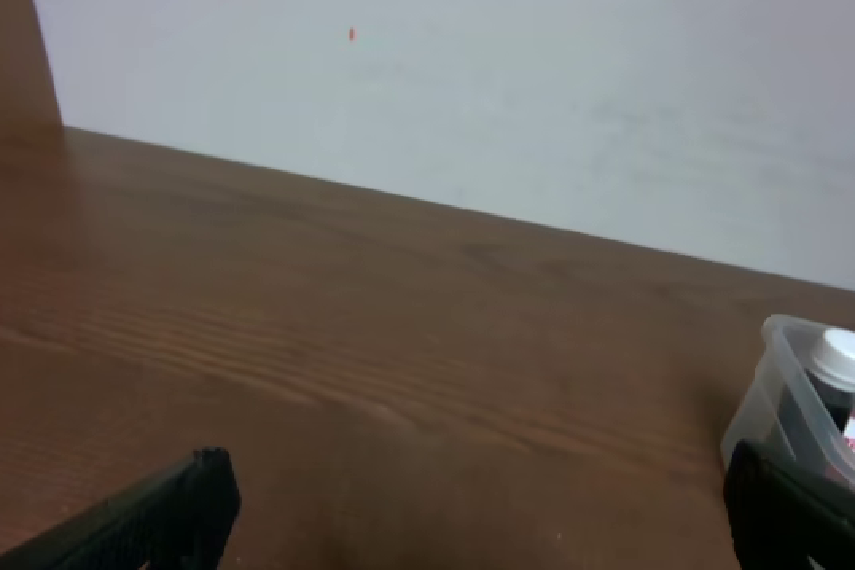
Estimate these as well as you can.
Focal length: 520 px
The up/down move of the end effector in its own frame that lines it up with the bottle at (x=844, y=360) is 0.076 metres down.
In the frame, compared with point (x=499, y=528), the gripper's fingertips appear higher.
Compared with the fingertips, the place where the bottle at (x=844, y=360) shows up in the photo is higher.
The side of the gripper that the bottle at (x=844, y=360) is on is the right.
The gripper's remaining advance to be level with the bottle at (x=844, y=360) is 0.148 metres.
